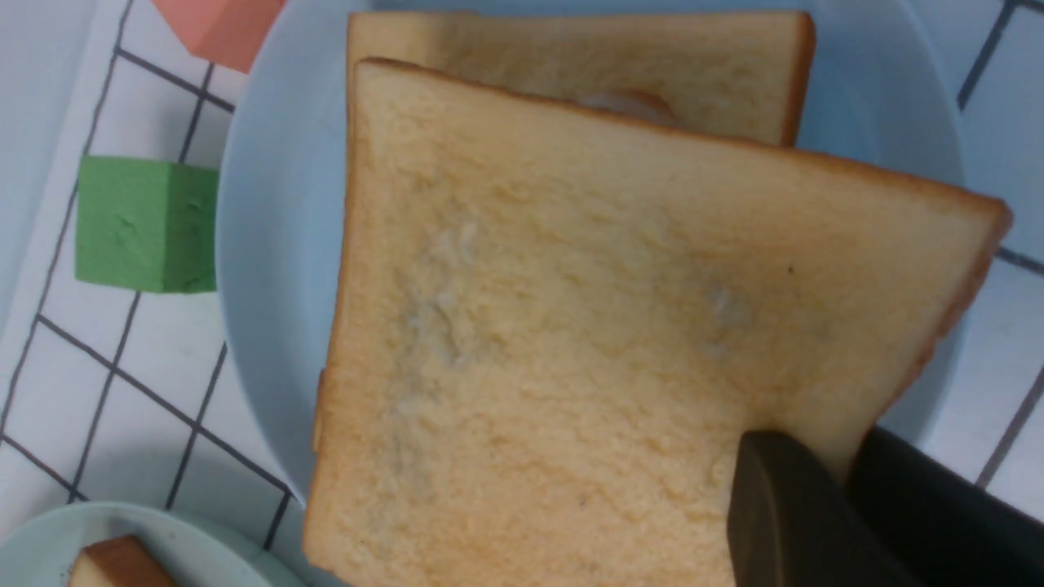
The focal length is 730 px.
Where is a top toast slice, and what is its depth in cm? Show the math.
Location: (571, 325)
Edges: (337, 299), (971, 299)
Span in pixels = 971 - 337 = 634 px
Actual span ~ 9.9 cm
Distance = focal length * actual span / span in pixels = 730 * 9.9 / 634 = 11.4 cm
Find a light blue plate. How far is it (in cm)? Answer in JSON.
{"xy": [269, 244], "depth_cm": 22.1}
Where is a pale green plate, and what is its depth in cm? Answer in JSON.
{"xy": [228, 555], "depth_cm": 23.0}
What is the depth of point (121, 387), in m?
0.264
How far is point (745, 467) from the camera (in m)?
0.110
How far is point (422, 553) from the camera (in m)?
0.131
